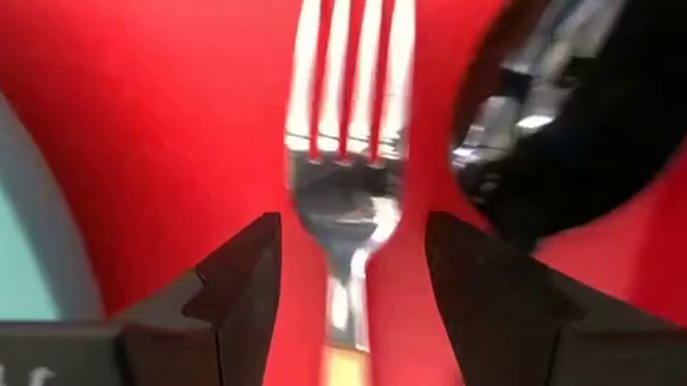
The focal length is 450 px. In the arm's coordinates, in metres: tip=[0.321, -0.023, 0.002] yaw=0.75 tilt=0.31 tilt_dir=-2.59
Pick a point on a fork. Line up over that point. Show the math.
Fork: pixel (347, 195)
Spot straight below the gripper: (351, 227)
Error right in the picture ≈ -0.001 m
Error up in the picture ≈ 0.009 m
Picture right, in the arm's axes = (cos(yaw), sin(yaw)) = (cos(0.75), sin(0.75)) = (0.732, 0.682)
Picture up, in the arm's axes = (-sin(yaw), cos(yaw)) = (-0.682, 0.732)
Move = error right · picture right + error up · picture up = -0.001 · (0.732, 0.682) + 0.009 · (-0.682, 0.732) = (-0.007, 0.006) m
New position = tip + move = (0.321, -0.023) + (-0.007, 0.006) = (0.314, -0.017) m
Length of the move = √((-0.007)² + 0.006²) = 0.009 m
Lined up already (within 0.02 m)? 0.009 < 0.02, so yes
